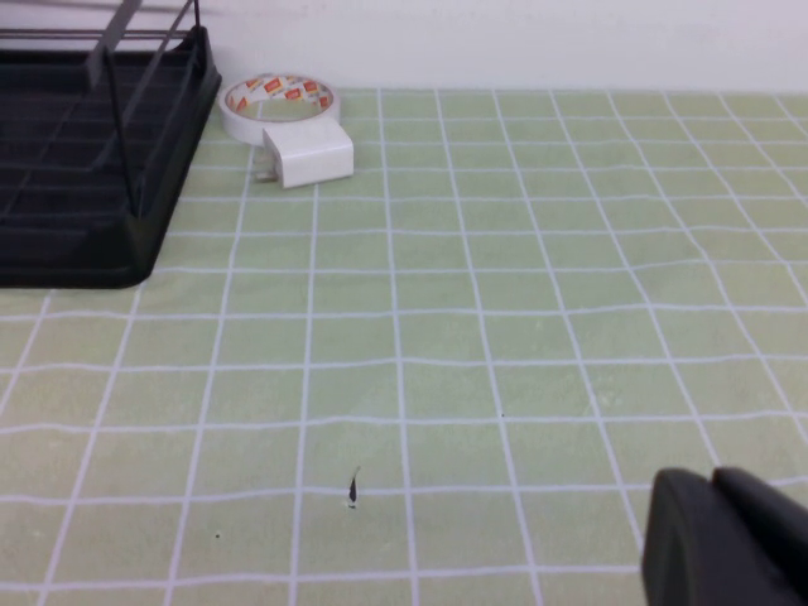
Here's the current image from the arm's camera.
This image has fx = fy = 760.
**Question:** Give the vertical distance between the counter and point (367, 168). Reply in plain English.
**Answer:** Its height is 0 mm.

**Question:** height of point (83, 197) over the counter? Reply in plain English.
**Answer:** It's 35 mm up.

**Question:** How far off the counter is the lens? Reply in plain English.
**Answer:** It's 283 mm up.

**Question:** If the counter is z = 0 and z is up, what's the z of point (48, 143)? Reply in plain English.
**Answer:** It's 17 mm up.

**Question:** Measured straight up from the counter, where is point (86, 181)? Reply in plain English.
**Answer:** It's 34 mm up.

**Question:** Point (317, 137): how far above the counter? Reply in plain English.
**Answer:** Its height is 25 mm.

